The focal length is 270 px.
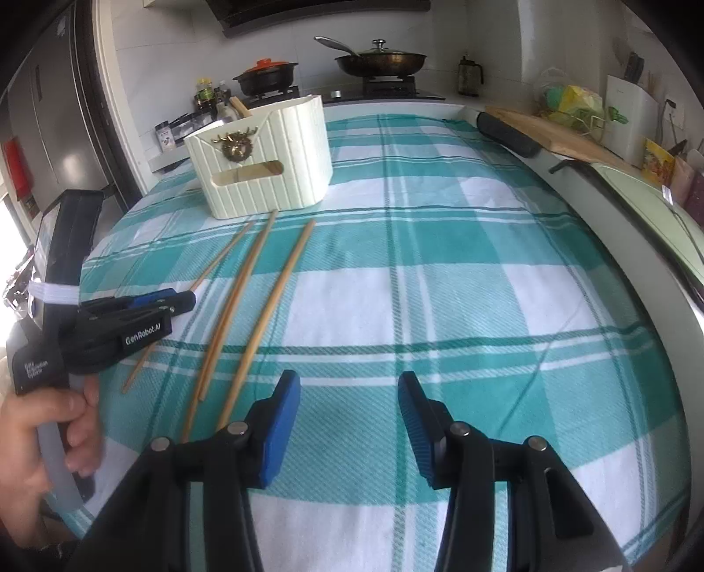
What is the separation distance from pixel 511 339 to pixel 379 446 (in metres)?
0.112

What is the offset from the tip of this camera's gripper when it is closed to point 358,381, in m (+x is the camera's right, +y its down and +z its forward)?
(0.005, 0.009, 0.028)

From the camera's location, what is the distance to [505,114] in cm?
37.2

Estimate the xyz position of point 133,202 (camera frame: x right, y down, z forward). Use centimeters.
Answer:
(-77.6, -37.2, 70.0)

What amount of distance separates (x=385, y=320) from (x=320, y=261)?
85 mm

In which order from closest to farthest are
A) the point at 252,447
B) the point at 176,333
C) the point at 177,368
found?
the point at 252,447
the point at 177,368
the point at 176,333

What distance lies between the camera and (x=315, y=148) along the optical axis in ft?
0.884

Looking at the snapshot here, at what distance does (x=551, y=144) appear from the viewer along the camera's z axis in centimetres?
24.7

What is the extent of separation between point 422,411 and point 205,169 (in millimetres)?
330

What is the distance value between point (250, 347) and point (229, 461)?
12.5 centimetres

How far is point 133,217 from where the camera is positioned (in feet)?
1.396

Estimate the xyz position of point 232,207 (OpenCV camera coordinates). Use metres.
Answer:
(-0.145, -0.123, 0.303)

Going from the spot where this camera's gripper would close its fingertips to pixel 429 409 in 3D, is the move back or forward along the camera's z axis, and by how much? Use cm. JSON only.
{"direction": "back", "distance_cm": 4.6}

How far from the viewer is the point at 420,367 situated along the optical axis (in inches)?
6.23

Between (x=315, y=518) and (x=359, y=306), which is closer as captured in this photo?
(x=315, y=518)

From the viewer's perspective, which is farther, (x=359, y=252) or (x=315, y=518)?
(x=359, y=252)

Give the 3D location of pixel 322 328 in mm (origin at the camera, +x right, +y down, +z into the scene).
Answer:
(-18, 16, 187)

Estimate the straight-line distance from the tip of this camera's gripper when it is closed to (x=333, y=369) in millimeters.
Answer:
37

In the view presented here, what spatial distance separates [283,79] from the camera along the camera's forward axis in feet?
2.285

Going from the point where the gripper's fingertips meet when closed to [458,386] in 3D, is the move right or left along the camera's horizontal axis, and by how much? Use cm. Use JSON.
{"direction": "right", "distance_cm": 6.4}

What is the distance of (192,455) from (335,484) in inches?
3.25

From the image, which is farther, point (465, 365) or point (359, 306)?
point (359, 306)

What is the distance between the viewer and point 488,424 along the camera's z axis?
0.417 feet

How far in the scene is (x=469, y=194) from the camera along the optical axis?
286 millimetres

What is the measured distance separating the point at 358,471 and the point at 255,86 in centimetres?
108.1

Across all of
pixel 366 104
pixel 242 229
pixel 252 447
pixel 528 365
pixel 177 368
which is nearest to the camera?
pixel 252 447

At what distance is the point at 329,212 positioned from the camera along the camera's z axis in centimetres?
28.7
